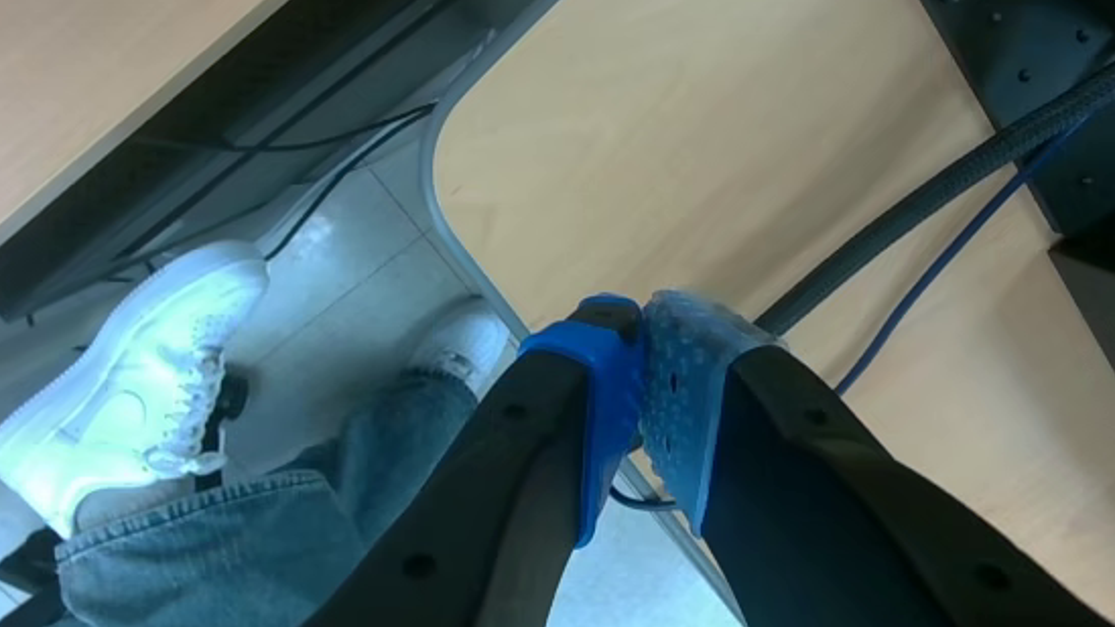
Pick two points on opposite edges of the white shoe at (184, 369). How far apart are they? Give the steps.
Physical span ≈ 27.0 cm
Endpoints: (42, 516), (266, 285)
Span in pixels = √((266 - 42)² + (516 - 285)²) = 322 px
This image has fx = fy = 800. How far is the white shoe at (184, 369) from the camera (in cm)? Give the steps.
Depth = focal length × physical span / span in pixels = 800 × 27.0 / 322 = 67.1 cm
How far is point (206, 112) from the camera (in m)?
0.516
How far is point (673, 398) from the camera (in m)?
0.121
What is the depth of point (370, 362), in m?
1.199
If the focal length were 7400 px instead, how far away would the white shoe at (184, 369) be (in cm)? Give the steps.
Depth = focal length × physical span / span in pixels = 7400 × 27.0 / 322 = 620.5 cm
